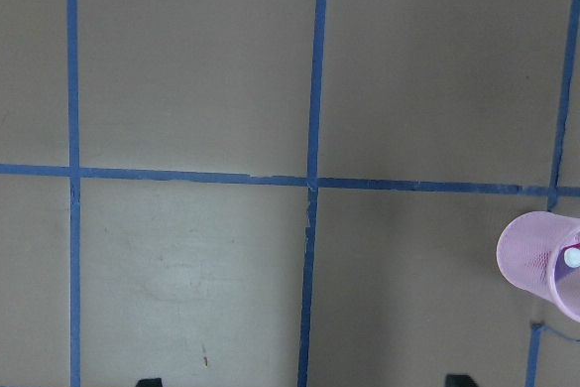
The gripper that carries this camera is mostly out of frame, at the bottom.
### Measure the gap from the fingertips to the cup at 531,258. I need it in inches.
13 inches

